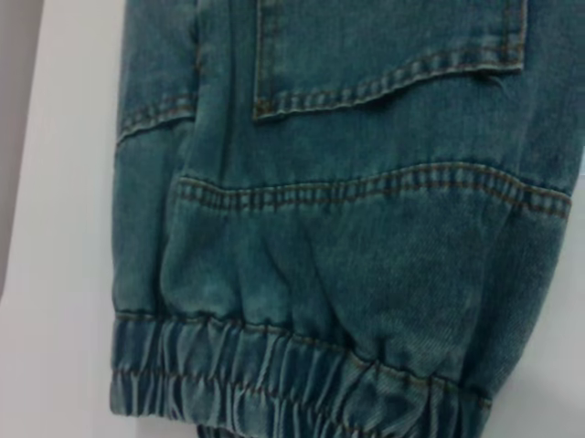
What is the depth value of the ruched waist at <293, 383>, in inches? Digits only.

7.7

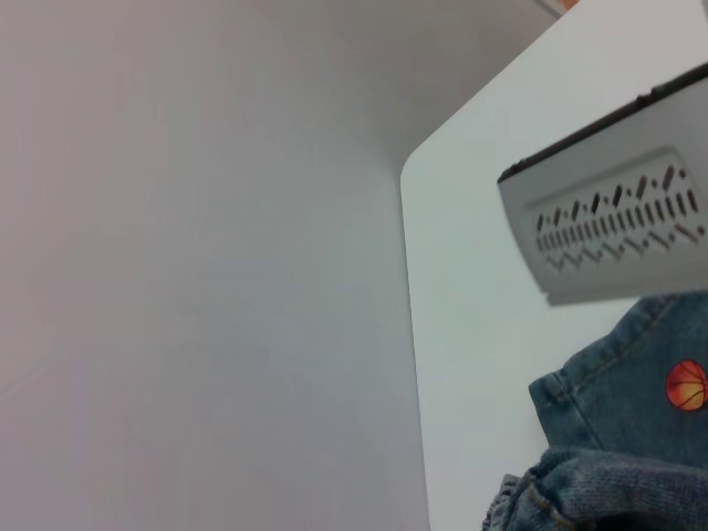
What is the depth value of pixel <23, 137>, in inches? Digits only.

13.1

